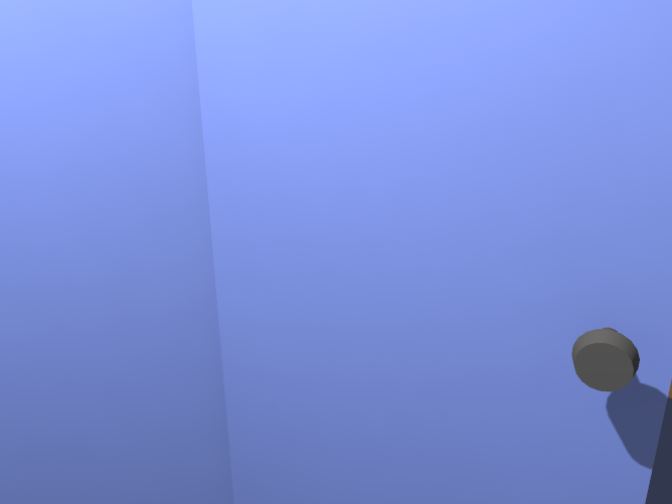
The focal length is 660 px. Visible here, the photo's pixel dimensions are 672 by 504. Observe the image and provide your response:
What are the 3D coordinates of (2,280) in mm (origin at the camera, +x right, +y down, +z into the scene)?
(-209, 18, 412)

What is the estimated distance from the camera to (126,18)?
34.9cm

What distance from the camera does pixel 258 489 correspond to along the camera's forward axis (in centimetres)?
45.4

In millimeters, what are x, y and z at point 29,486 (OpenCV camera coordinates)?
(-221, 169, 478)

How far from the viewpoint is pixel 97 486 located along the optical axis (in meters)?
0.477

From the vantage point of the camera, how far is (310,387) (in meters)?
0.400

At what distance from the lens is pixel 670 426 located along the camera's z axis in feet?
2.414

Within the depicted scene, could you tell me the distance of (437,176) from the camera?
315 mm

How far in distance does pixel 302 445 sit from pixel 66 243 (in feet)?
0.633

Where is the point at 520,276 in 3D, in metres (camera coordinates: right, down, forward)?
(0.088, 0.012, 0.315)

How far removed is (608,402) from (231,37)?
261 millimetres

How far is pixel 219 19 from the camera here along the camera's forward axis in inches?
13.17

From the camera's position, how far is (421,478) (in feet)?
1.272

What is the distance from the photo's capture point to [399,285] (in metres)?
0.346
